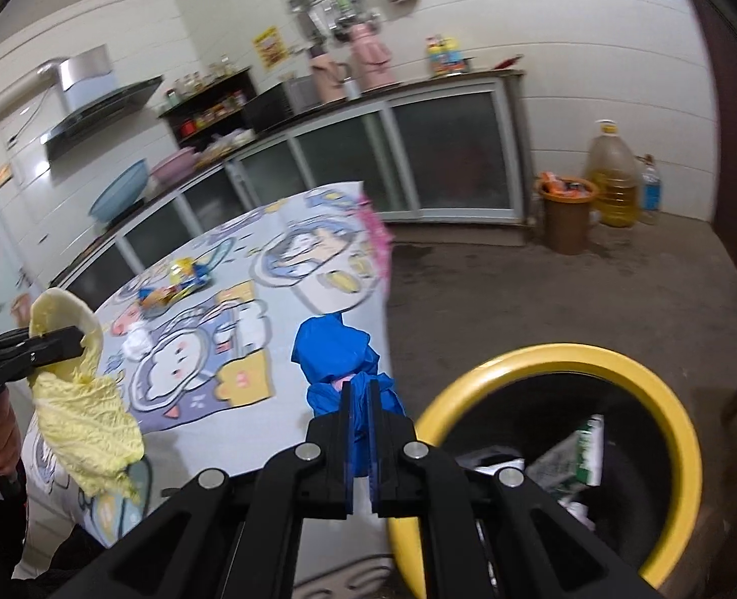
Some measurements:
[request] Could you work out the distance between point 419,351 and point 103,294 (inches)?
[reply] ~67.7 inches
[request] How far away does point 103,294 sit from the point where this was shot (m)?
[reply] Roughly 1.291 meters from the viewpoint.
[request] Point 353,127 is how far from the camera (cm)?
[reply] The camera is 123.1 centimeters from point 353,127.
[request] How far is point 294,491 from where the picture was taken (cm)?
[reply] The depth is 6.2 centimeters.
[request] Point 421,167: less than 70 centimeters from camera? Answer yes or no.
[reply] no
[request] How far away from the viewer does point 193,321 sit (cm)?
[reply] Its depth is about 42.7 centimeters.
